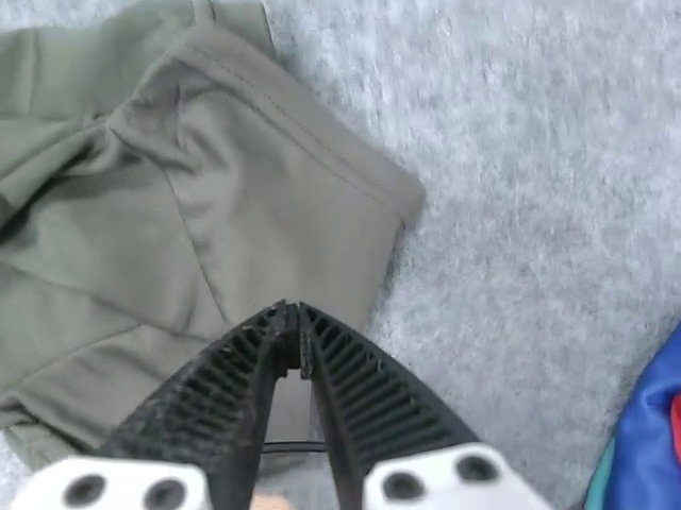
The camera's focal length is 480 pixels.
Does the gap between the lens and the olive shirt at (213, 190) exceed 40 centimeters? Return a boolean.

false

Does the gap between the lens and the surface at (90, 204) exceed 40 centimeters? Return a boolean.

false

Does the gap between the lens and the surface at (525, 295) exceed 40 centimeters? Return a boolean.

false

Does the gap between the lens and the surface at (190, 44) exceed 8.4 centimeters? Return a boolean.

true

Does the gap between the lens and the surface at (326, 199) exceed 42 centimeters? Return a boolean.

false

